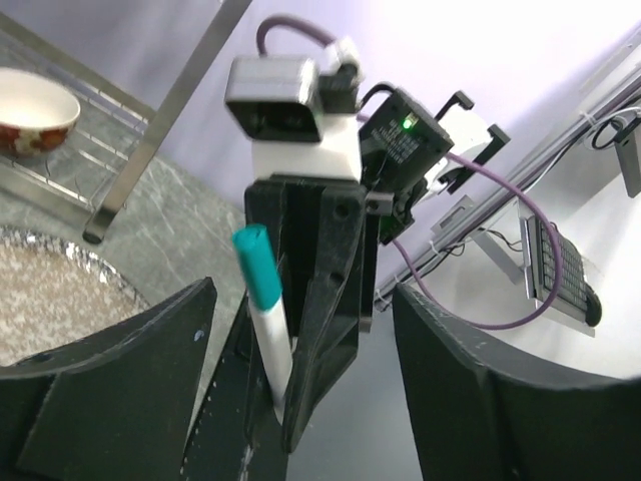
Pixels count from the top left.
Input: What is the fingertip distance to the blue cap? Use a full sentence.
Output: Measured at the fingertips, my distance to the blue cap is 33 millimeters.
